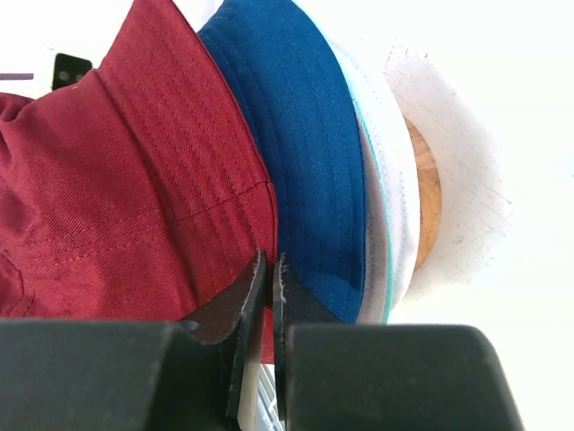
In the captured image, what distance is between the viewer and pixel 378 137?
0.129m

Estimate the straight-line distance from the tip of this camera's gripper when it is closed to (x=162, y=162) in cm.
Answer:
6.3

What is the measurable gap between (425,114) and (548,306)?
13.9cm

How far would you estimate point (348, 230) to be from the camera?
0.442 ft

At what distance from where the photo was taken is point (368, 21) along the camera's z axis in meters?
0.274

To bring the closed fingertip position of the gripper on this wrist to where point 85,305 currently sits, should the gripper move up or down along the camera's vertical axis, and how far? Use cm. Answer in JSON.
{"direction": "down", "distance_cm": 2.1}

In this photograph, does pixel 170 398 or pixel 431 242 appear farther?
pixel 431 242

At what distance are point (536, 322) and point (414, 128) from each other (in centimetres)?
14.1

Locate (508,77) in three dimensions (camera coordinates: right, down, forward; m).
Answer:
(0.124, -0.080, 0.194)

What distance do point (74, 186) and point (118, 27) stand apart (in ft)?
1.612

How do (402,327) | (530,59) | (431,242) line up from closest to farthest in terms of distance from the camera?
(402,327) → (530,59) → (431,242)

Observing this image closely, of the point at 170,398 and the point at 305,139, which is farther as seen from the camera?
the point at 305,139

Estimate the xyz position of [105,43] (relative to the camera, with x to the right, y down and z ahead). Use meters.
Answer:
(-0.276, -0.269, 0.528)

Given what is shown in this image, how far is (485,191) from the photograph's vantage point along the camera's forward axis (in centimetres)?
21.3

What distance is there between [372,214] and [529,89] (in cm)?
13.1

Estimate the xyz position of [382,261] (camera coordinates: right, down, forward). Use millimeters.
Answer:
(36, 15, 133)

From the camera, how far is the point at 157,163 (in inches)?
5.95

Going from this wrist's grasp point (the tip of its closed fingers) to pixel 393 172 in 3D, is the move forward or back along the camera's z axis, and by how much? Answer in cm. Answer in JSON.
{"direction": "back", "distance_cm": 2.1}

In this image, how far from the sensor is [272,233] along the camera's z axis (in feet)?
0.464

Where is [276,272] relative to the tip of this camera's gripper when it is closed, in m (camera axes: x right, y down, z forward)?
(0.003, 0.001, -0.031)

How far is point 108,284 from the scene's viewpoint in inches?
5.85

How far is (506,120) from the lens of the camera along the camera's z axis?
0.650ft

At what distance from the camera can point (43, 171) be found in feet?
0.477

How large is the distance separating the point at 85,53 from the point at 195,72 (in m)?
0.505

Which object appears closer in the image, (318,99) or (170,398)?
(170,398)

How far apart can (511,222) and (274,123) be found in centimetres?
15.3

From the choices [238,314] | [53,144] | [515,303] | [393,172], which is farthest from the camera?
[515,303]
